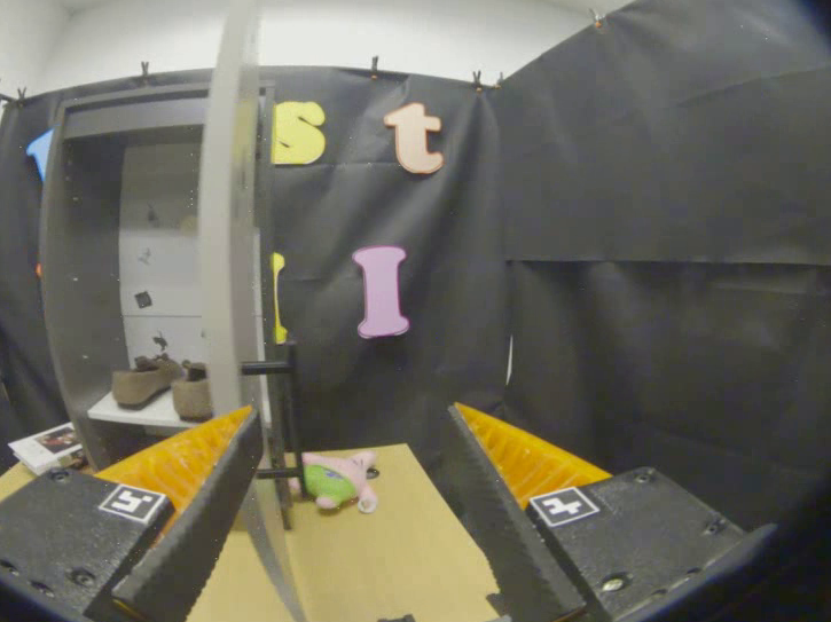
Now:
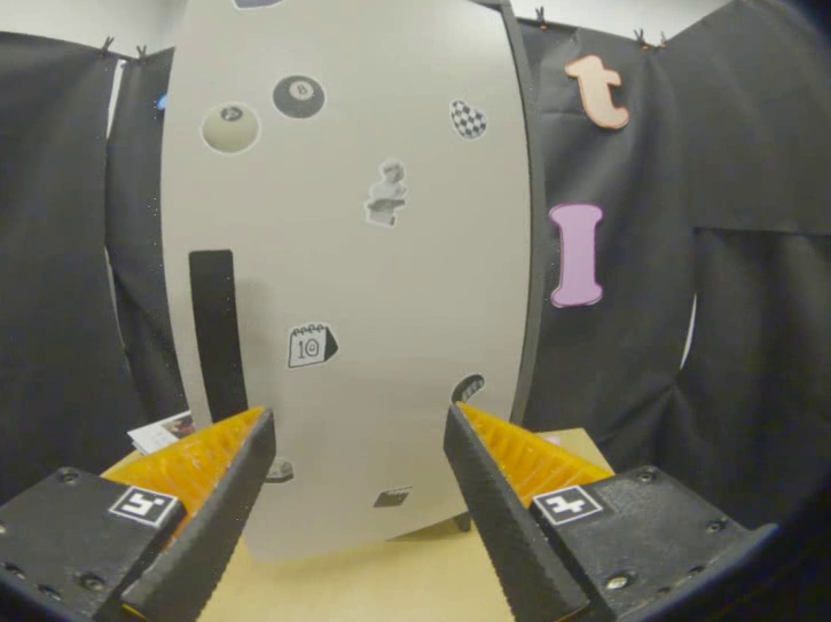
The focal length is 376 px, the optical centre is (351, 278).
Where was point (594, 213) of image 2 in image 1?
[397, 254]
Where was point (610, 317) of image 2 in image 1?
[423, 345]
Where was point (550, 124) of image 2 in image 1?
[360, 173]
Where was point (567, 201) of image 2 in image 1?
[370, 244]
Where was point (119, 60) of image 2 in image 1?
[2, 101]
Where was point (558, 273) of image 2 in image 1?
[363, 308]
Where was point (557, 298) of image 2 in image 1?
[363, 330]
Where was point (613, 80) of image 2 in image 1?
[433, 126]
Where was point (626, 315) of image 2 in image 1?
[440, 343]
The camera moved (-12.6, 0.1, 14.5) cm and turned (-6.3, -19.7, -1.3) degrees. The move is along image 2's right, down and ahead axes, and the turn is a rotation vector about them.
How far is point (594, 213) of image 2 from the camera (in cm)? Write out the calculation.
Match in image 1: (397, 254)
Lens distortion: too large to triangulate
Estimated depth: about 78.3 cm
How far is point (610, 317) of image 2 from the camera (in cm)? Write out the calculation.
Match in image 1: (423, 345)
Lens distortion: too large to triangulate
Estimated depth: about 81.1 cm
